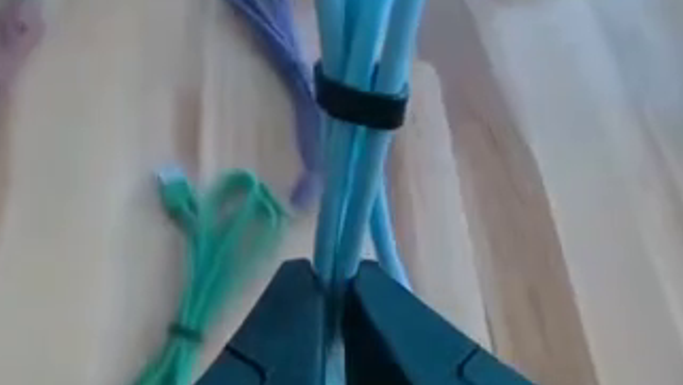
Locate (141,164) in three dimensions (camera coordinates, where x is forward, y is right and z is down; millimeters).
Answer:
(344, -103, -14)

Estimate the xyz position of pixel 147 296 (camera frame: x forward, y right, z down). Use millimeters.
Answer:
(307, -88, 47)

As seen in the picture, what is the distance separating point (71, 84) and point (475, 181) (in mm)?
224

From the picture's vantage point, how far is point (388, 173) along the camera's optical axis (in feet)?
1.176

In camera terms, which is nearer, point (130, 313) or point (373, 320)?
point (373, 320)

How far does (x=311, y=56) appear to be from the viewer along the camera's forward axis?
1.307 ft

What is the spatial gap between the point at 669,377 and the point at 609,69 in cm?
18.2

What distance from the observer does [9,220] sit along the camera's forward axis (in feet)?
1.046

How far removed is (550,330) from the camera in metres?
0.323

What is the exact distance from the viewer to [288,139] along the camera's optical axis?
0.363m

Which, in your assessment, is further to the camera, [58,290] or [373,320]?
[58,290]

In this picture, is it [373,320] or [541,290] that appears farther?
[541,290]

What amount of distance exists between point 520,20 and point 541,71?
4.2 centimetres

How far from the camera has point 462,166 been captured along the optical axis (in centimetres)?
36.6

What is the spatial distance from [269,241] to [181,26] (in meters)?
0.153

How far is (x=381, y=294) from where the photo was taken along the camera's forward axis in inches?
3.61

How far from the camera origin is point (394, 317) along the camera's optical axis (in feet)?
0.275

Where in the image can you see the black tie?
[360,105]
